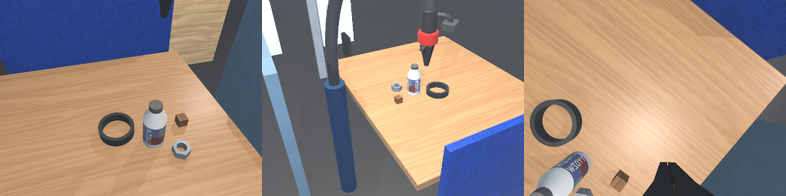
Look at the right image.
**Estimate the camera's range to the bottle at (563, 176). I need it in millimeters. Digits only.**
276

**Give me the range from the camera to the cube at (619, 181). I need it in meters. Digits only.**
0.339

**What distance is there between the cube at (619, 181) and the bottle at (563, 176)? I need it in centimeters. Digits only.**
10.7

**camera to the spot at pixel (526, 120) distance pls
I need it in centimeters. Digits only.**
36.3

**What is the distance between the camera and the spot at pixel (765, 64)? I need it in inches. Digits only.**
13.6

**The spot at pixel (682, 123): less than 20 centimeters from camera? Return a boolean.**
false

